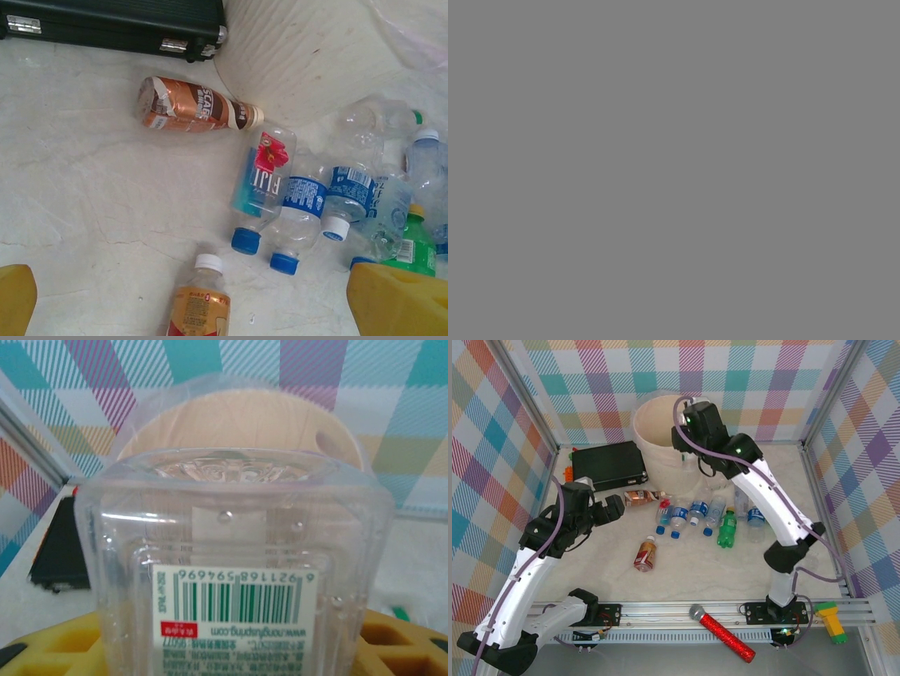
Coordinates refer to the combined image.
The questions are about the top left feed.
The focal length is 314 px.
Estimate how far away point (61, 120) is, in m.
0.36
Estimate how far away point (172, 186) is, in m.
0.38
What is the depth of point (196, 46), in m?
0.39
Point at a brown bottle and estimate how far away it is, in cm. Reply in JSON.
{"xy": [193, 107], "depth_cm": 35.4}
